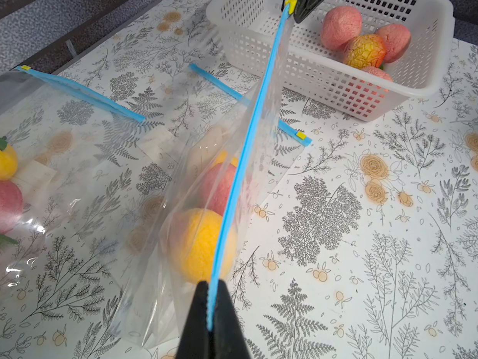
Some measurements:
how much do we shift the wrist sideways to center the fingers on the blue zipper strip at <73, 88>
Use cm. 23.2 centimeters to the left
Is the gripper going to be short of the blue zipper strip at <73, 88> even after moving 30 centimeters in the direction it points? (Y/N) Y
